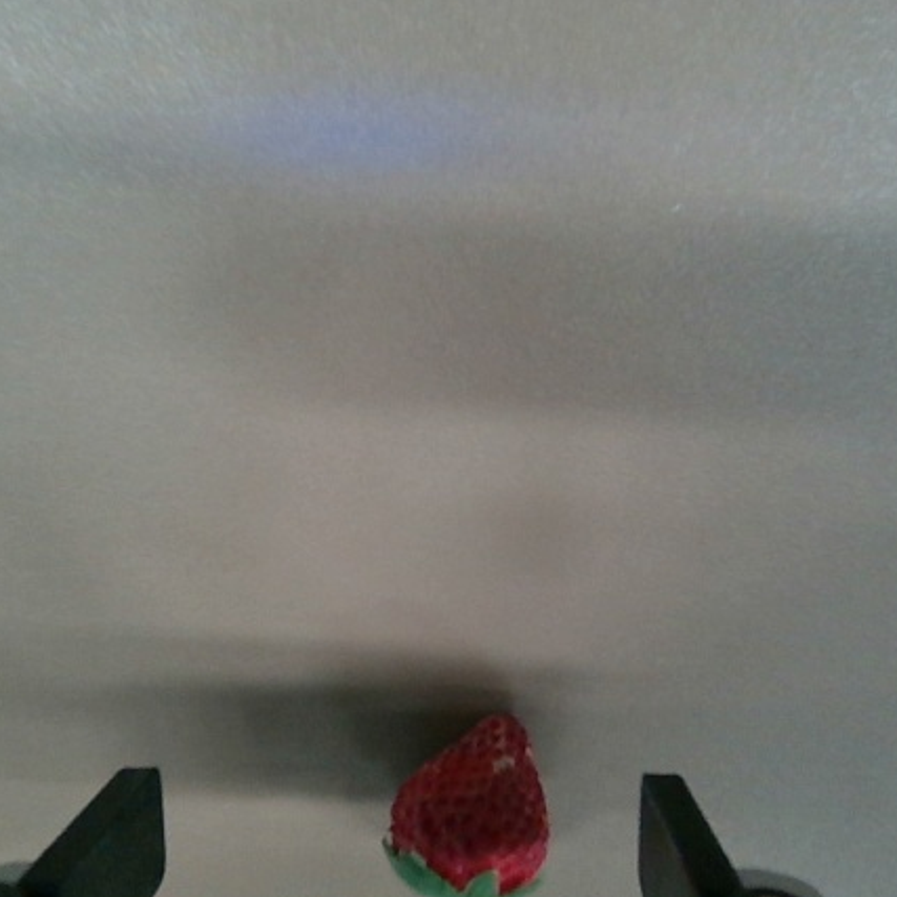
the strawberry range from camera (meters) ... 0.152
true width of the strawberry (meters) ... 0.032
